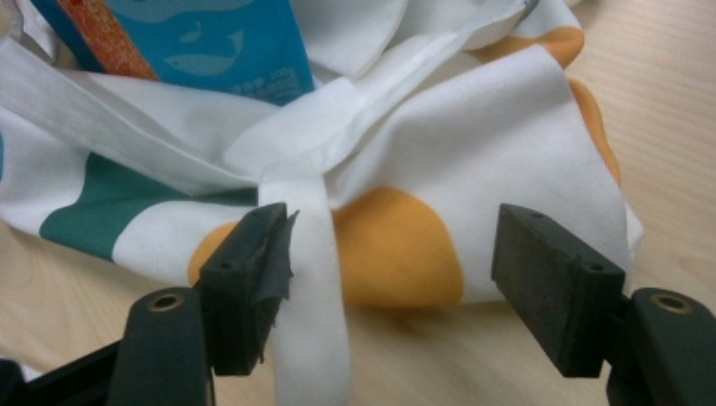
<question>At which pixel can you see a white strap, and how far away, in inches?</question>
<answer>column 313, row 320, 3.8 inches</answer>
